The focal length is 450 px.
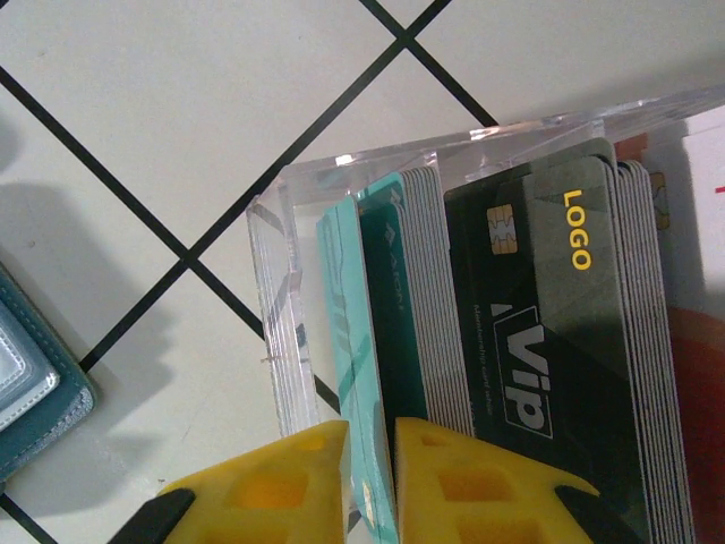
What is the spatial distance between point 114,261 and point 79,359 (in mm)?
35

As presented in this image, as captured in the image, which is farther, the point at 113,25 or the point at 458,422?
the point at 113,25

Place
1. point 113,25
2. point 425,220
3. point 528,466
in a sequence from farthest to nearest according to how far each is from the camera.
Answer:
point 113,25 → point 425,220 → point 528,466

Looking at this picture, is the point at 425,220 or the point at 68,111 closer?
the point at 425,220

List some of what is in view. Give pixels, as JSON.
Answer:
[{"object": "clear tray", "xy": [273, 295]}, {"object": "teal card", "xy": [368, 375]}]

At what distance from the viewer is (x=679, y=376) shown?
0.271 feet

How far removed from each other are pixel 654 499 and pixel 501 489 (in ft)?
0.112

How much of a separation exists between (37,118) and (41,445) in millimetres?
106

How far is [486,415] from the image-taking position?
0.111 meters

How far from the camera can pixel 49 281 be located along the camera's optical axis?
145 millimetres

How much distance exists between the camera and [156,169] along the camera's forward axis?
14.4 cm

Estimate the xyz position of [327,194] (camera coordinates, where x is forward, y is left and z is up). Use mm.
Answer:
(144, 11, 26)

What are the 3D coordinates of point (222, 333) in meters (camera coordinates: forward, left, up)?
(0.146, 0.046, -0.019)

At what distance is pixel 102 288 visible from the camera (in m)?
0.145

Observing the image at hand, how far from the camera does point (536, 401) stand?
97 mm

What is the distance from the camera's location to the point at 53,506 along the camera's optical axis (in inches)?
5.78

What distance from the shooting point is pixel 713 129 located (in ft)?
0.232

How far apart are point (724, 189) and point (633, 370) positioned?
0.108ft
